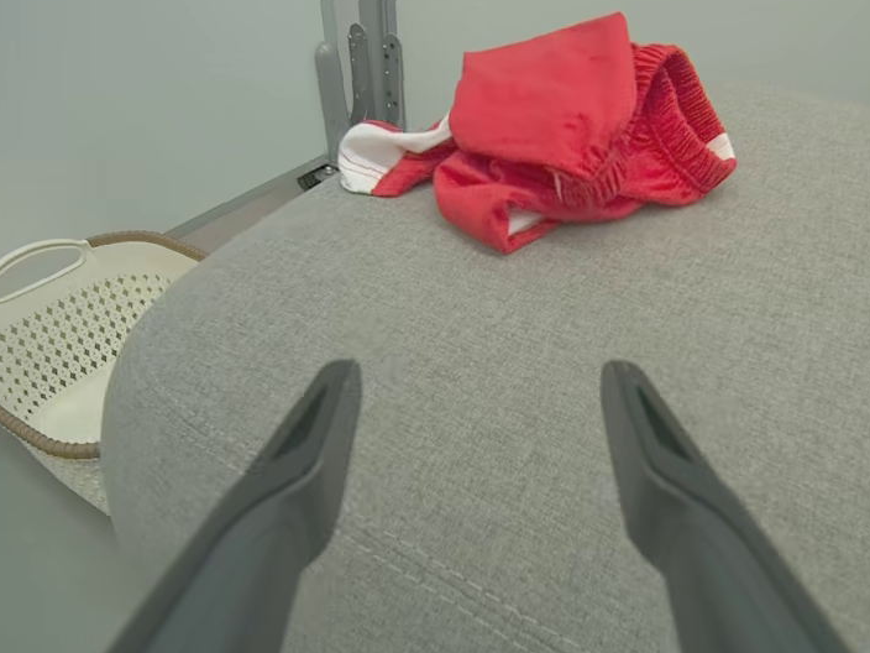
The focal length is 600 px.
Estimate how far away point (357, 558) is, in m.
0.21
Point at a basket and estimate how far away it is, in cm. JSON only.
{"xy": [31, 340], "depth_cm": 63.4}
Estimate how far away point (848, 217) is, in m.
0.29
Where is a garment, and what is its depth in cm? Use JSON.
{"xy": [580, 134], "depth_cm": 25.4}
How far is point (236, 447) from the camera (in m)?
0.23
